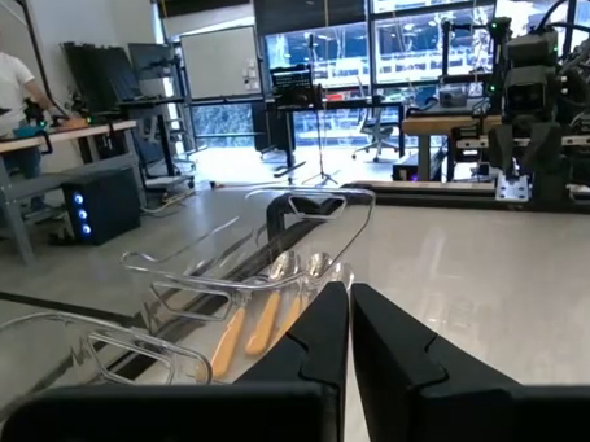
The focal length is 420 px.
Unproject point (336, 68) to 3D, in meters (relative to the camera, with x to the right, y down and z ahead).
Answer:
(0.378, -1.385, 3.807)

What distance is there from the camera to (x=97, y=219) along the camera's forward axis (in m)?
2.979

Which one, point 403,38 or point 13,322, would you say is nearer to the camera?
point 13,322

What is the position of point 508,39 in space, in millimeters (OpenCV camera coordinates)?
(295, -250, 567)

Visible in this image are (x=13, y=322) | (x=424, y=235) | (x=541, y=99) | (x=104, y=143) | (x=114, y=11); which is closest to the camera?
(x=541, y=99)

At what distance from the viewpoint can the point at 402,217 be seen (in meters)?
0.730

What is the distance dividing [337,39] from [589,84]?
3.518 m

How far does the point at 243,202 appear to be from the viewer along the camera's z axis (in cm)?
363.9

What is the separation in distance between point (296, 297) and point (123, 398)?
0.449m

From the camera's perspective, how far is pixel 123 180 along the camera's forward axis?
3.169m

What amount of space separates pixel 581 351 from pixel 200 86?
4.567 metres

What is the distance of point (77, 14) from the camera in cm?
381.8

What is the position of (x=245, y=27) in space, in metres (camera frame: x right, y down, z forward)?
(-0.473, -1.863, 4.078)

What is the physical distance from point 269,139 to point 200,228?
1584 mm

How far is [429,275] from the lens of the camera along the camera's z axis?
0.514 m

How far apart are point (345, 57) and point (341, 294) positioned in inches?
155.96

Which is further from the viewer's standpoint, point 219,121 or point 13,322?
point 219,121

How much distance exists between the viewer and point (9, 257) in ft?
9.908

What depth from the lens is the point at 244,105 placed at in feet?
14.261

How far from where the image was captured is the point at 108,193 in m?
3.053

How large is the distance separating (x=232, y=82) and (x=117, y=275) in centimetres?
254.5

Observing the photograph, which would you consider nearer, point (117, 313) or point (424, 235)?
point (424, 235)

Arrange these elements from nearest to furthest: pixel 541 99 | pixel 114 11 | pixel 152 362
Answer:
1. pixel 152 362
2. pixel 541 99
3. pixel 114 11
